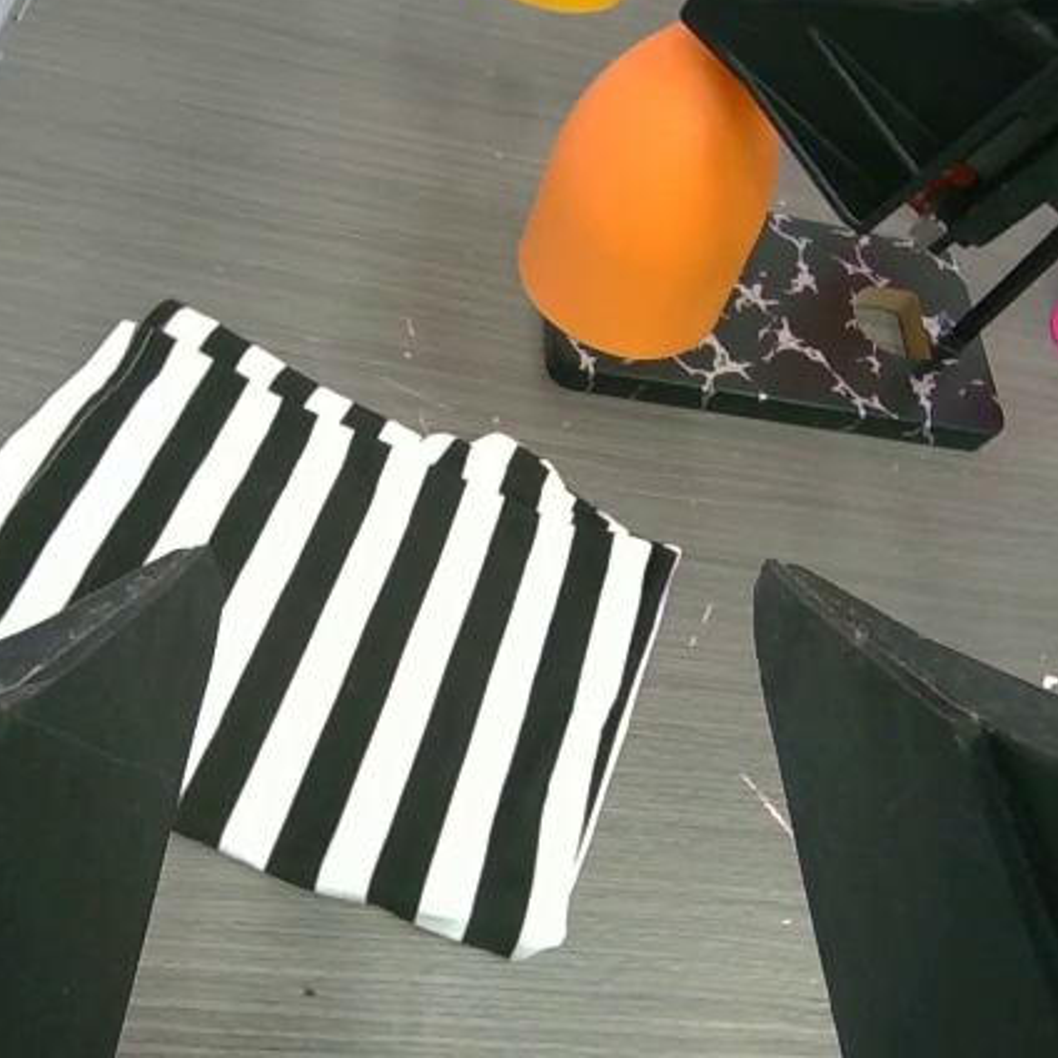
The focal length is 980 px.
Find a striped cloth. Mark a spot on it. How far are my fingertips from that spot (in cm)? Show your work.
Where the fingertips would meet: at (485, 575), depth: about 14.9 cm
Striped cloth: at (440, 622), depth: about 41.8 cm
Ahead = object depth - fingertip depth = 41.8 - 14.9 = 26.9 cm
Right of the fingertips: about -2.3 cm
Down from the fingertips: about 5.1 cm
Straight-line distance = sqrt(ahead^2 + right^2 + down^2) = sqrt(26.9^2 + (-2.3)^2 + 5.1^2) = 27.5 cm
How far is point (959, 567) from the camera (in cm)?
50.7
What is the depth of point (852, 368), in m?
0.535
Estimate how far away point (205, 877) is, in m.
0.355
